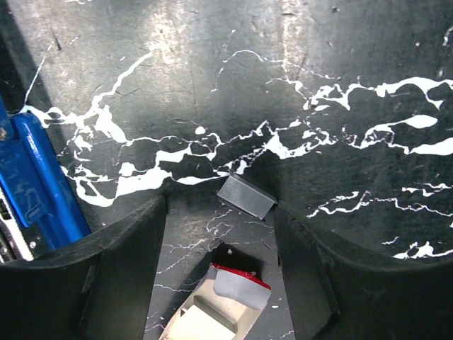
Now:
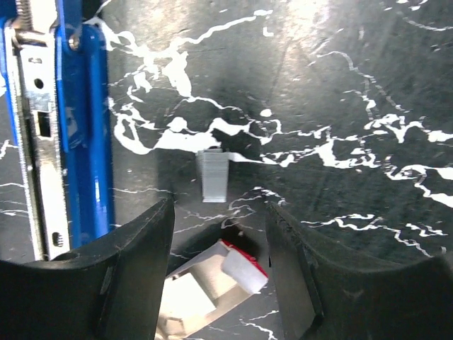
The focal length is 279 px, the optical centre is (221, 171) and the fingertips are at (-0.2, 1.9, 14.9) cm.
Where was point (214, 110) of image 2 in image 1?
[152, 145]
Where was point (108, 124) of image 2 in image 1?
[70, 189]
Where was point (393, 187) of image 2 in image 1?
[365, 155]
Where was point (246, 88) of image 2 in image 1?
[172, 115]
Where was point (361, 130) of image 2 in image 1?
[301, 112]
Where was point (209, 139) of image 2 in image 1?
[160, 173]
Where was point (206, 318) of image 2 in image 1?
out of view
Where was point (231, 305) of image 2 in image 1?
[248, 327]
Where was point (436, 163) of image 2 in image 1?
[399, 116]
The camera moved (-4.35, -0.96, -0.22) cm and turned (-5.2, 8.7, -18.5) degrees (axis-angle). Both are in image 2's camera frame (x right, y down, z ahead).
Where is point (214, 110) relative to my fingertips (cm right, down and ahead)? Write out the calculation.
In image 1: (152, 145)
Lens distortion: small
With the camera's turn undone = (152, 145) rotated by (5.2, -8.7, 18.5) degrees = (121, 89)
Parallax in x = 121 - 214 = -93 px
Pixels from centre = 121 - 221 = -100 px
Depth = (focal length · move right - pixels from centre · move ahead) / parallax = (279 · (-4.35) - (-100) · (-0.22)) / (-93) = (-1213.65 - 22) / (-93) = -1235.65 / (-93) = 13.3 cm
Right of the camera = (x - centre x) · depth / focal length = (214 - 221) · 13.3 / 279 = -0.3 cm
Down from the camera = (y - centre y) · depth / focal length = (110 - 171) · 13.3 / 279 = -2.9 cm
From the fingertips = (right, down, depth) - fingertips = (-0.3, -2.9, 13.3) - (-0.2, 1.9, 14.9) = (-0.1, -4.8, -1.6) cm
Between the fingers? no
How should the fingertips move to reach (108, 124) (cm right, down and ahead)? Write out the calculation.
In image 1: (70, 189)
Lens distortion: small
With the camera's turn undone = (70, 189) rotated by (5.2, -8.7, 18.5) degrees = (16, 103)
Parallax in x = 16 - 108 = -92 px
Pixels from centre = 16 - 221 = -205 px
Depth = (focal length · move right - pixels from centre · move ahead) / parallax = (279 · (-4.35) - (-205) · (-0.22)) / (-92) = (-1213.65 - 45.1) / (-92) = -1258.75 / (-92) = 13.7 cm
Right of the camera = (x - centre x) · depth / focal length = (108 - 221) · 13.7 / 279 = -5.5 cm
Down from the camera = (y - centre y) · depth / focal length = (124 - 171) · 13.7 / 279 = -2.3 cm
From the fingertips = (right, down, depth) - fingertips = (-5.5, -2.3, 13.7) - (-0.2, 1.9, 14.9) = (-5.3, -4.2, -1.2) cm
Between the fingers? no
